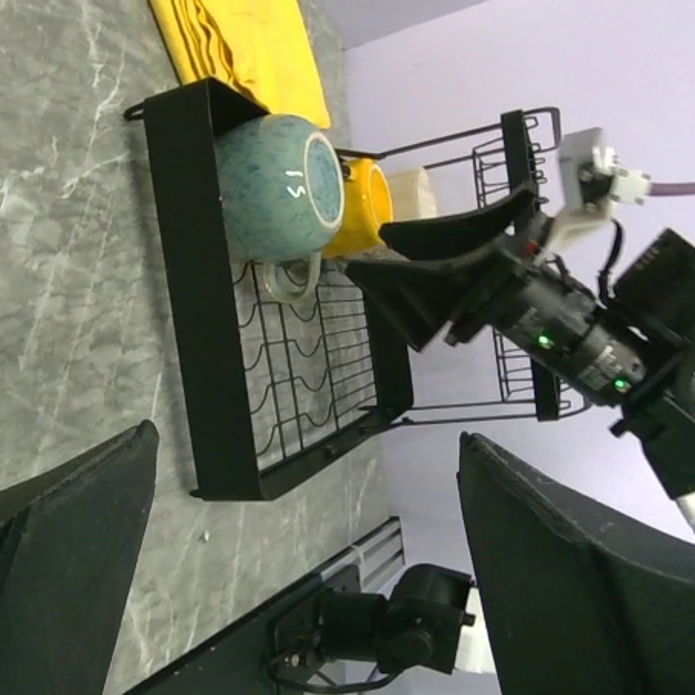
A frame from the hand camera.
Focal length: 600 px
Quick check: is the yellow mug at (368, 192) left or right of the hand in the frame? Right
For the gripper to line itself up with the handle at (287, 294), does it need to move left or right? Left
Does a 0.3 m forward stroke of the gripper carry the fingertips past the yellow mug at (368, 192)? No
